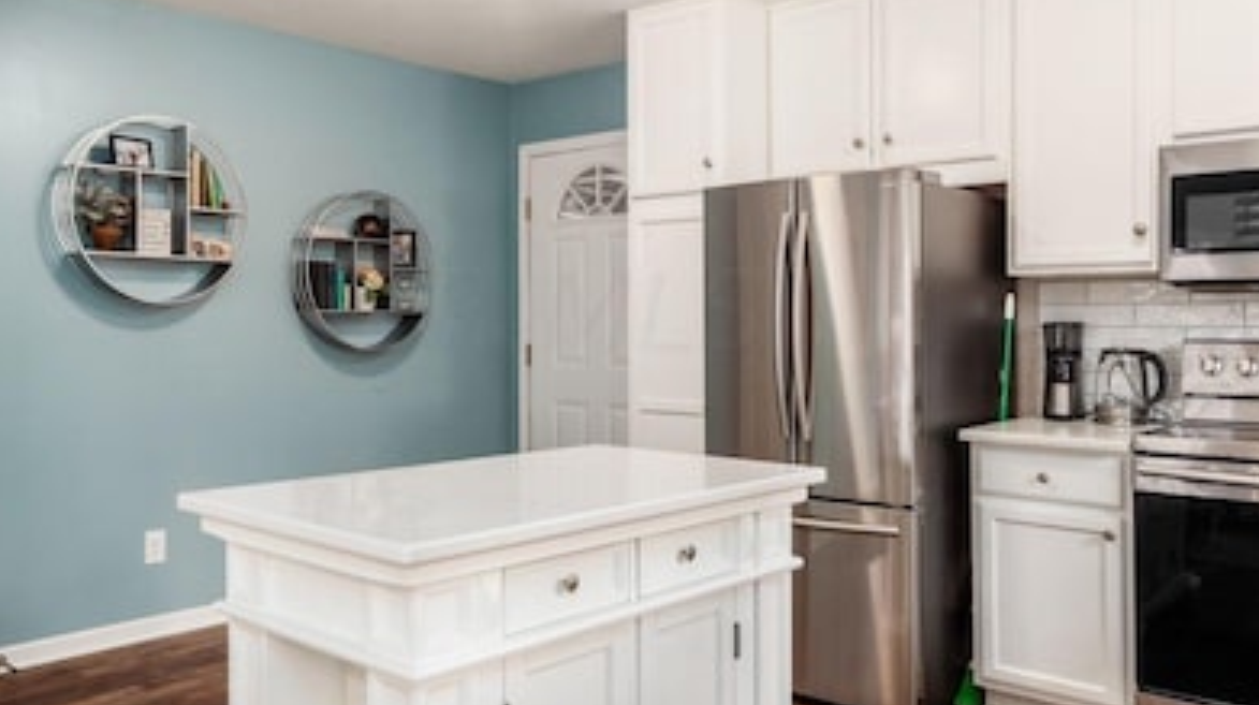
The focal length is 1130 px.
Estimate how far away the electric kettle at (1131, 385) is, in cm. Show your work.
Edge pixels: (1132, 347), (1132, 424)
Real span ~ 24.1 cm
Span in pixels = 424 - 347 = 77 px
Depth = focal length * real span / span in pixels = 1130 * 24.1 / 77 = 353.7 cm
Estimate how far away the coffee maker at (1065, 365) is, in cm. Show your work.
Edge pixels: (1062, 321), (1063, 420)
Real span ~ 31.4 cm
Span in pixels = sqrt((1063 - 1062)**2 + (420 - 321)**2) = 99 px
Depth = focal length * real span / span in pixels = 1130 * 31.4 / 99 = 358.4 cm
